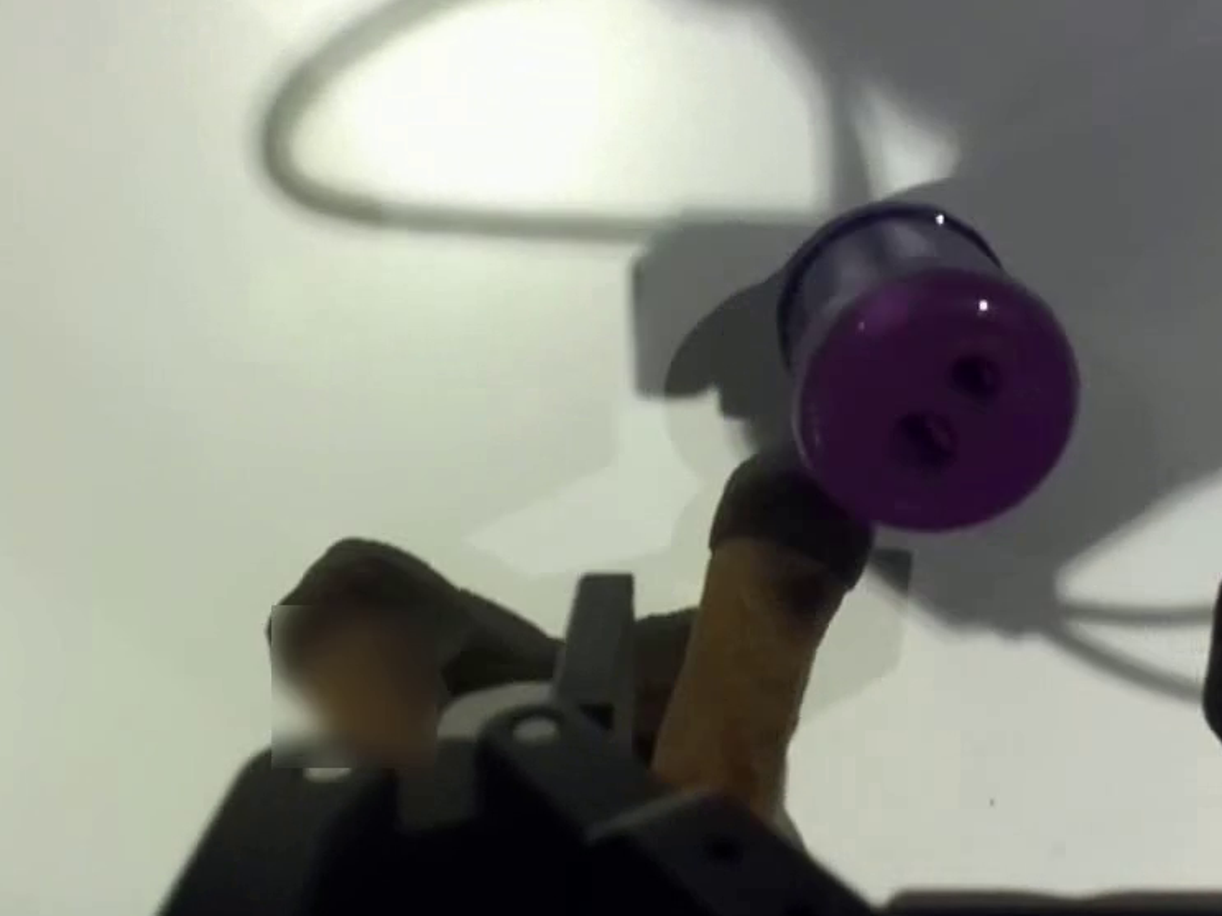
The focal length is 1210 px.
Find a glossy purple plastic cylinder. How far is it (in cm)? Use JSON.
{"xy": [936, 397], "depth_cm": 18.3}
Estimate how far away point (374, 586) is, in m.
0.258
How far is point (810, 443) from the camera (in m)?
0.188
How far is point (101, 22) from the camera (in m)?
0.220
